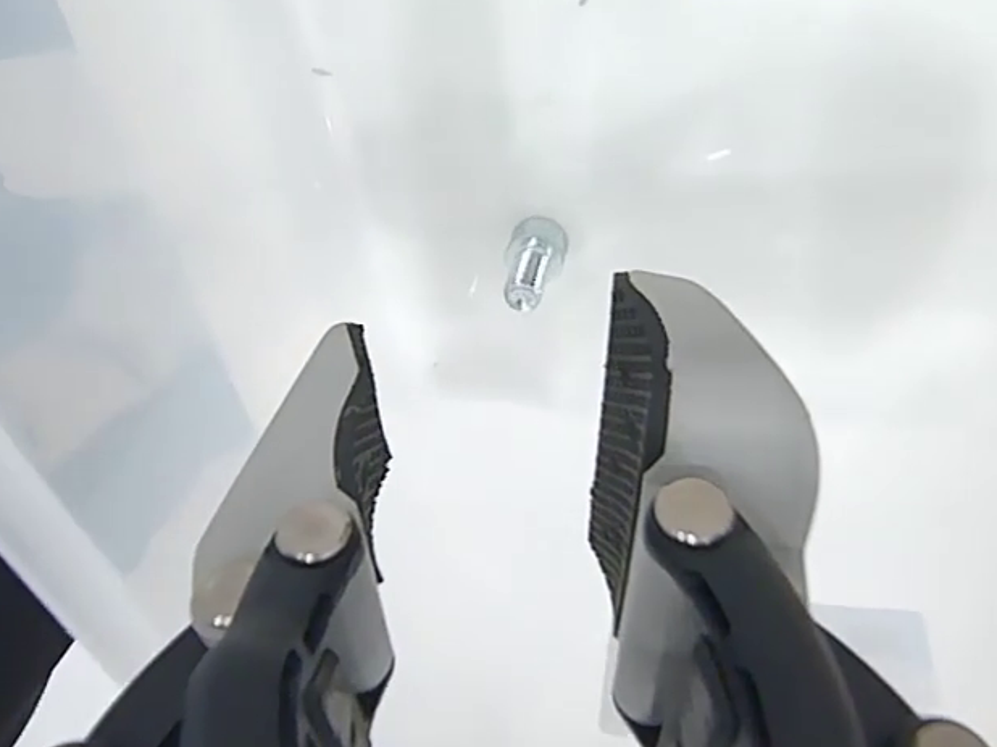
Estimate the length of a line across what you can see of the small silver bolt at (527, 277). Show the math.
True size: about 2.1 cm
Edge pixels: (517, 310), (547, 218)
Apparent size = sqrt((547 - 517)^2 + (310 - 218)^2) = 97 px
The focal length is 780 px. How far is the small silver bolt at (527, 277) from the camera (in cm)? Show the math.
Depth = focal length * true size / apparent size = 780 * 2.1 / 97 = 16.9 cm
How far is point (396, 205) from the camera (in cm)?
16.7
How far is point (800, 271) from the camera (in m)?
0.164
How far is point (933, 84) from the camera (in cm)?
13.4
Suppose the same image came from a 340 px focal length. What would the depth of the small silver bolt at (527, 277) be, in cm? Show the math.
Depth = focal length * true size / apparent size = 340 * 2.1 / 97 = 7.4 cm
